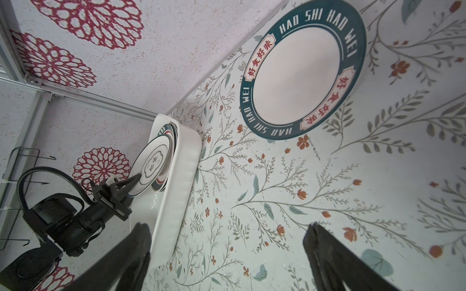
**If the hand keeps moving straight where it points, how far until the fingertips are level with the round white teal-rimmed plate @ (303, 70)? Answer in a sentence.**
The approach depth from the fingertips to the round white teal-rimmed plate @ (303, 70) is about 17.6 cm.

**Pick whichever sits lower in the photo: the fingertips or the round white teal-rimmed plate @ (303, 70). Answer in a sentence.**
In the photo, the fingertips appear lower than the round white teal-rimmed plate @ (303, 70).

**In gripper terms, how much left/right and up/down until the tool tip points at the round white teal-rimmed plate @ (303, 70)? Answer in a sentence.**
The lateral and vertical move bringing the gripper in line with the round white teal-rimmed plate @ (303, 70) is 10.1 cm to the right and 6.9 cm up.

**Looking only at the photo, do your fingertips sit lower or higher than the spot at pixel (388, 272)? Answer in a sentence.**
In the photo, the fingertips appear higher than the spot at pixel (388, 272).

